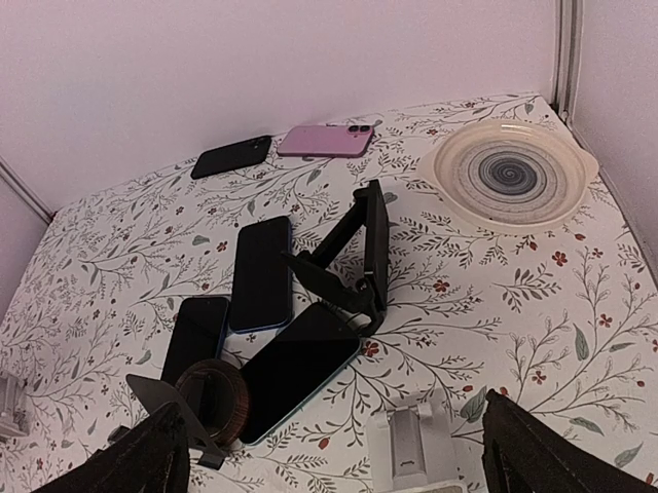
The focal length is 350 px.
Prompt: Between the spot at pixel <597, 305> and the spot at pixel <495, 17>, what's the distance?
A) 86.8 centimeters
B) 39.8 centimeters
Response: B) 39.8 centimeters

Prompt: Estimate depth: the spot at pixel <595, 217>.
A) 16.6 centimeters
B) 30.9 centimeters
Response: B) 30.9 centimeters

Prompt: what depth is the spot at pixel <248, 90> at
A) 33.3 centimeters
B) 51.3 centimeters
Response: B) 51.3 centimeters

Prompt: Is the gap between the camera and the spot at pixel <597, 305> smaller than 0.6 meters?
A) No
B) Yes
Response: B) Yes

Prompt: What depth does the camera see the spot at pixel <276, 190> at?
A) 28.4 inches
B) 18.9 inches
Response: B) 18.9 inches

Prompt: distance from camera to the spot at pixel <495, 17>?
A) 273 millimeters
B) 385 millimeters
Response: B) 385 millimeters

